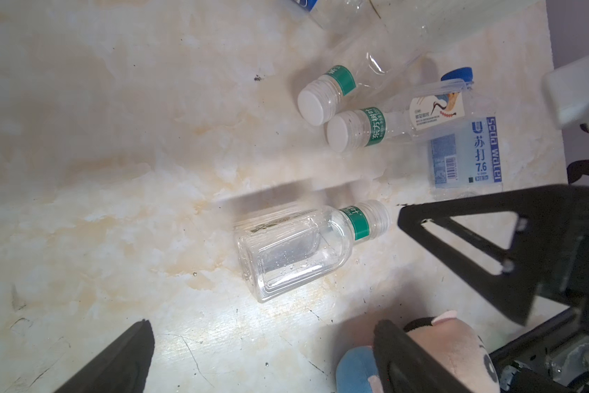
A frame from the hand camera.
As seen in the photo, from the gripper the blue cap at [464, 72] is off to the right.
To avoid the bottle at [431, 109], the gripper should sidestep left.
